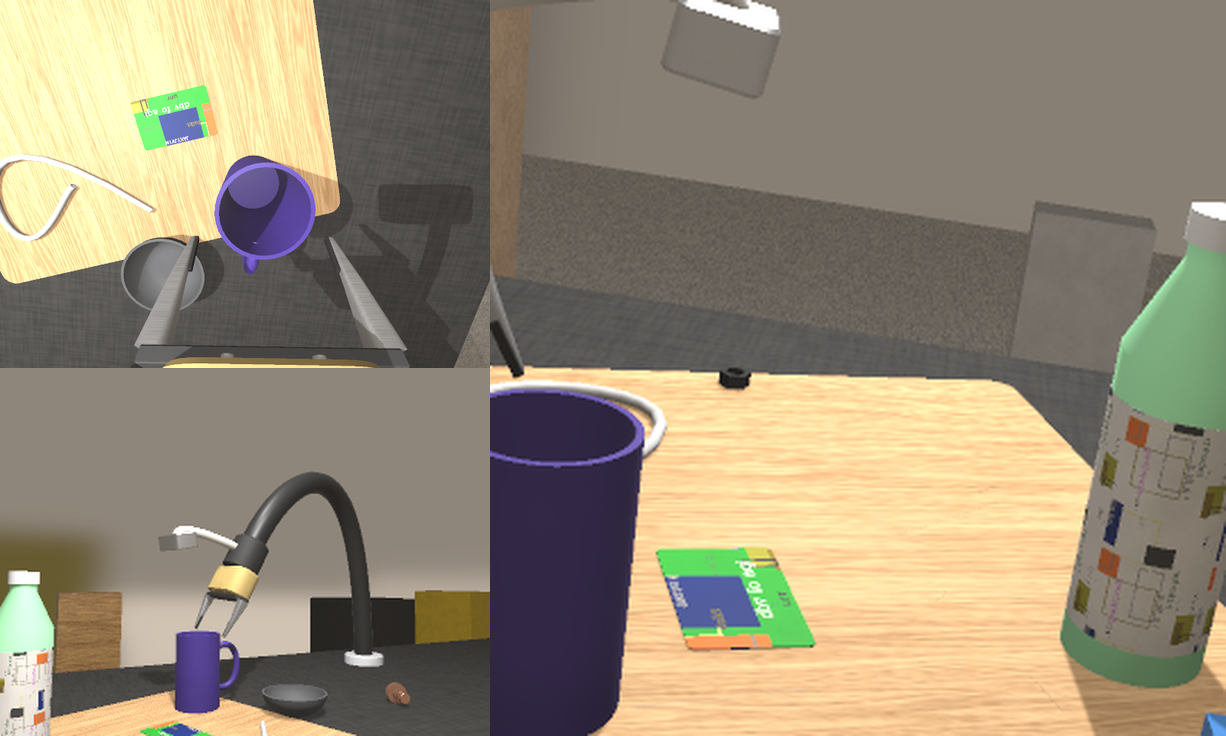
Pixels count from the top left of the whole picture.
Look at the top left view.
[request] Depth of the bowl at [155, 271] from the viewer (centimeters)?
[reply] 25.1cm
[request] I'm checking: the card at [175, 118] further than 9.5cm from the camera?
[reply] yes
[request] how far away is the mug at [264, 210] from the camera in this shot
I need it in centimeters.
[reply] 22.7cm
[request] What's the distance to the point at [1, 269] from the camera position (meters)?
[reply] 0.248m
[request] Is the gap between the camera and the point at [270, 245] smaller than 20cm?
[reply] yes
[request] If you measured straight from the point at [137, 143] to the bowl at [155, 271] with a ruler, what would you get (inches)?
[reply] 6.3in
